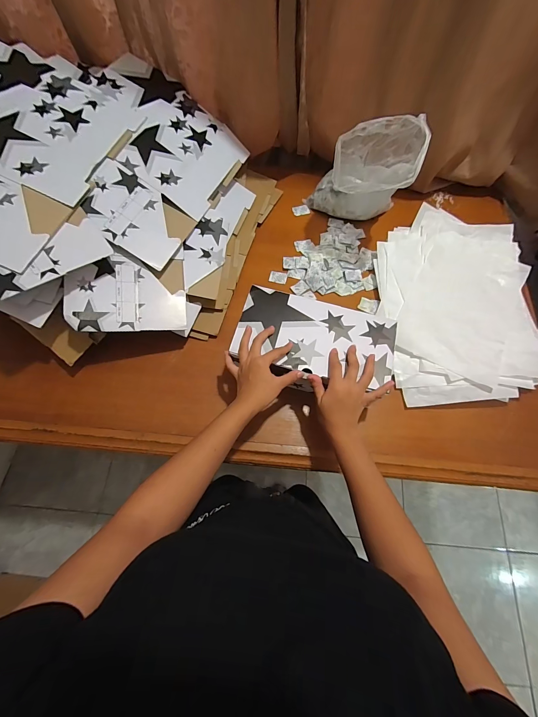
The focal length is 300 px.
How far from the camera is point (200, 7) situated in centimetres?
57.1

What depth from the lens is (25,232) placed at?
47.7 cm

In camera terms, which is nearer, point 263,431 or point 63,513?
point 263,431

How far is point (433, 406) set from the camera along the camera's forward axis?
24.06 inches

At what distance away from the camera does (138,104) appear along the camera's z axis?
626 mm

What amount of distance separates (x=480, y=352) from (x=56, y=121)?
93.2cm

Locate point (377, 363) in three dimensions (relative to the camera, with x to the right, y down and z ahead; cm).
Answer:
(18.9, 0.9, 52.3)

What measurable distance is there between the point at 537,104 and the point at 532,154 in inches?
4.14

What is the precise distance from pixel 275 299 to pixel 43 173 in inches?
17.67

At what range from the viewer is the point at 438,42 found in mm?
540

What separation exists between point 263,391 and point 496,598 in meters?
1.410

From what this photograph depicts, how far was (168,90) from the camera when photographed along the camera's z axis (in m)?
0.660

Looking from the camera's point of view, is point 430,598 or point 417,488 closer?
point 430,598

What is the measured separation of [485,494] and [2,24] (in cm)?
203.7

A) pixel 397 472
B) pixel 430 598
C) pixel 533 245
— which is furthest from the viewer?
pixel 533 245

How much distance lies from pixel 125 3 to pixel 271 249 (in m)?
0.531

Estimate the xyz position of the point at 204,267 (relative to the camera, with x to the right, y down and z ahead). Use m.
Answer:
(-0.132, -0.187, 0.618)

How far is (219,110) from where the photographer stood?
0.738 metres

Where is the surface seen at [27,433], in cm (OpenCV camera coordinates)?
(-44.8, 14.0, 55.9)

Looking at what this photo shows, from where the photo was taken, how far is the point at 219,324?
2.125 feet

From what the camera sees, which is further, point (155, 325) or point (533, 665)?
point (533, 665)

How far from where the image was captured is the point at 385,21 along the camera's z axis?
0.542 meters

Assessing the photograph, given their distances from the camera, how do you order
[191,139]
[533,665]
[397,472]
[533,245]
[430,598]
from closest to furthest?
[430,598], [397,472], [191,139], [533,665], [533,245]
